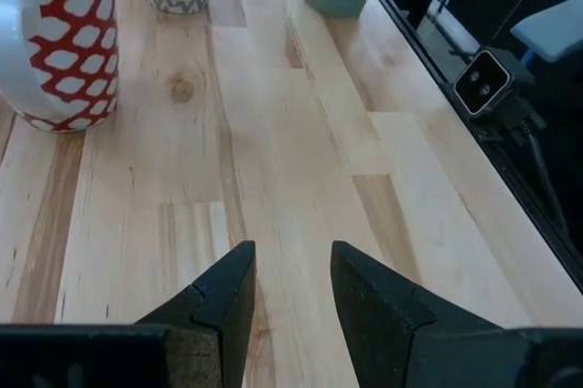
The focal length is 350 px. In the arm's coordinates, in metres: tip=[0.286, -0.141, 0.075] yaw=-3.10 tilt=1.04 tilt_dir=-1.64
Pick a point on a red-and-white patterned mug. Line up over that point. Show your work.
Red-and-white patterned mug: pixel (42, 42)
Spot straight below the gripper: (258, 340)
Gap right in the picture ≈ -0.120 m
Gap up in the picture ≈ 0.111 m
Picture right, in the arm's axes = (cos(yaw), sin(yaw)) = (cos(-3.10), sin(-3.10)) = (-0.999, -0.042)
Picture up, in the arm's axes = (-sin(yaw), cos(yaw)) = (0.042, -0.999)
Move = gap right * picture right + gap up * picture up = -0.120 * (-0.999, -0.042) + 0.111 * (0.042, -0.999) = (0.125, -0.106) m
Target = tip + move = (0.286, -0.141) + (0.125, -0.106) = (0.411, -0.247) m
Length of the move = sqrt(0.125^2 + (-0.106)^2) = 0.164 m
Lined up already (within 0.02 m)? 0.164 >= 0.02, so no
